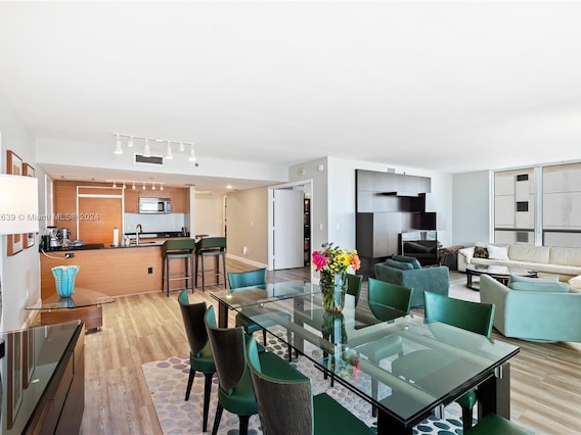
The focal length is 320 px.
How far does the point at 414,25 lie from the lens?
1.93 meters

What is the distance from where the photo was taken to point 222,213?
473 inches

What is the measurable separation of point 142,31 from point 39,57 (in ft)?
3.20

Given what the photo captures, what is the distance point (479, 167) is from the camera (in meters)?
7.83

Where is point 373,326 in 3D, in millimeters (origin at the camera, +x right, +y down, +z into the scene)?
(585, 763, 2195)

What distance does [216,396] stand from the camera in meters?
2.50

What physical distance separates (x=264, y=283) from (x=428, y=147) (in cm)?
392

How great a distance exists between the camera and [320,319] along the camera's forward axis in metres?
2.38

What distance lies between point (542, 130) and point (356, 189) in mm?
3255

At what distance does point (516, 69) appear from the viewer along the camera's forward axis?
2528 mm

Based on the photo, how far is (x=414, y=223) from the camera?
7.92 meters

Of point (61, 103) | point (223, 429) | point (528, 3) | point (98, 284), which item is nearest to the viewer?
point (528, 3)

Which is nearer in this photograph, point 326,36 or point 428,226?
point 326,36

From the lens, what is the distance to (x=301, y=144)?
17.2 feet

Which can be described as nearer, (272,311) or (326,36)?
(326,36)

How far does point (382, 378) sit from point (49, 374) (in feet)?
5.02

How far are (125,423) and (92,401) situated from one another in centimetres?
46

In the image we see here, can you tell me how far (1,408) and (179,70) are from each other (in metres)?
2.36

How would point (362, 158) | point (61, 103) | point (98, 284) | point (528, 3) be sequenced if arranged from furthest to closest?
1. point (362, 158)
2. point (98, 284)
3. point (61, 103)
4. point (528, 3)

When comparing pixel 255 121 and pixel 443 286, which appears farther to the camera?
pixel 443 286

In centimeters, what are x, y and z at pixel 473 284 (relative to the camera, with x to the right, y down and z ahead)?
(364, 134, 622)

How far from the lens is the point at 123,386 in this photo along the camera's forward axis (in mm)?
2678

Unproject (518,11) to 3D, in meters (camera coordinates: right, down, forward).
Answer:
(1.32, -1.19, 1.80)
